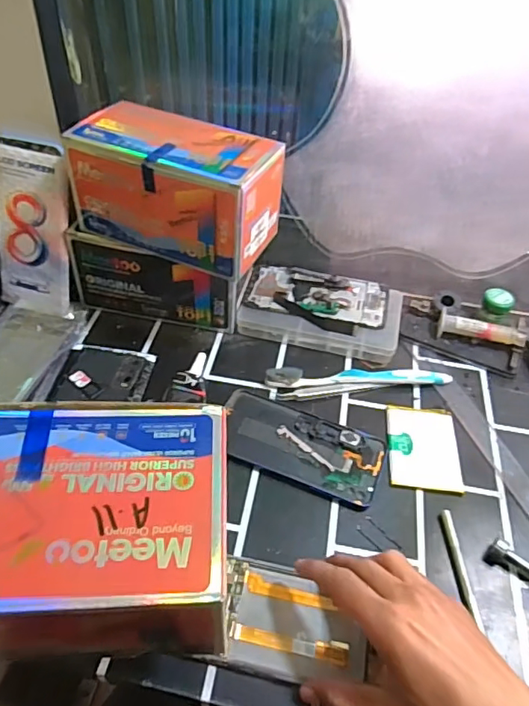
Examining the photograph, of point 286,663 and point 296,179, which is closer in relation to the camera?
point 286,663

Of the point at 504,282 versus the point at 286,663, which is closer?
the point at 286,663

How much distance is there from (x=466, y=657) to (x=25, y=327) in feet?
1.50

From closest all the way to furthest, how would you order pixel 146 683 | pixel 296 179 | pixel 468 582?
pixel 146 683 < pixel 468 582 < pixel 296 179

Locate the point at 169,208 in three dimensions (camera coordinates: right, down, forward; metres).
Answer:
(-0.082, -0.126, 0.458)

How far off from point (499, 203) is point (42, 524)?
0.49 meters

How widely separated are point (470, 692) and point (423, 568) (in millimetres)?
133

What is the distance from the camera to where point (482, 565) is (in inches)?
16.14

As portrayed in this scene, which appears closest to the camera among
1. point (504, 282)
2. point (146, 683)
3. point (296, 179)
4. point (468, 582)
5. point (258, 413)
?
point (146, 683)

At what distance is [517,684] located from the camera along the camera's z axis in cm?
28.6

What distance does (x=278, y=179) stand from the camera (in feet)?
1.60

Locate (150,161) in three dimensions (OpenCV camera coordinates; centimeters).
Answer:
(-9.5, -15.9, 43.8)

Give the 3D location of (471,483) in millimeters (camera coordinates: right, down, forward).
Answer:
(179, 113, 457)

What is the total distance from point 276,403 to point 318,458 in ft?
0.23

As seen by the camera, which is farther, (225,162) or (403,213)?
(403,213)

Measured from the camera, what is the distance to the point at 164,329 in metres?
0.57

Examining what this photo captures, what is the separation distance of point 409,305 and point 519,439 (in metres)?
0.18

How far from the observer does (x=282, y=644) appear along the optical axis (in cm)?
35.6

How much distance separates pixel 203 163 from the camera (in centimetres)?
43.9

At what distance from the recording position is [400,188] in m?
0.53

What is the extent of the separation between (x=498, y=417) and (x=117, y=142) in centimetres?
43.4

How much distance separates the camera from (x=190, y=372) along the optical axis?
1.644 ft

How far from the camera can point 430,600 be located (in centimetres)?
31.3
